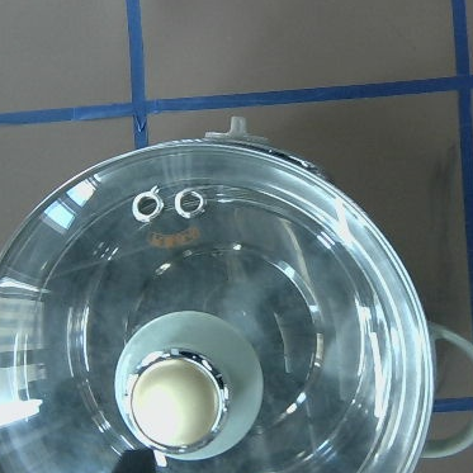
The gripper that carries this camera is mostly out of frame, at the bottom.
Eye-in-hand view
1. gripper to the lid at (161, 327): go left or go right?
Left.
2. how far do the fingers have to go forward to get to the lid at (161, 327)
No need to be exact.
11 centimetres.
